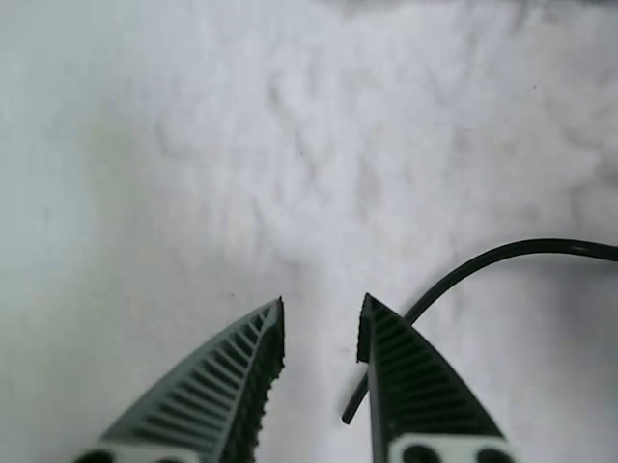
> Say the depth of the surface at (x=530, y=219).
about 150 mm
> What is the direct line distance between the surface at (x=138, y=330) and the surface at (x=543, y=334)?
about 150 mm
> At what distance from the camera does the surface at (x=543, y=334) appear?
about 146 mm
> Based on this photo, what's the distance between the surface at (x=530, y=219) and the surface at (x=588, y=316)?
about 36 mm
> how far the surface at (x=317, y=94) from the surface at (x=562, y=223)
about 99 mm
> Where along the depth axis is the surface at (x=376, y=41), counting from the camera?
about 167 mm
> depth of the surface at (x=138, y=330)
about 177 mm
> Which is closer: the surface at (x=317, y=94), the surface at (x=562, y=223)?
the surface at (x=562, y=223)
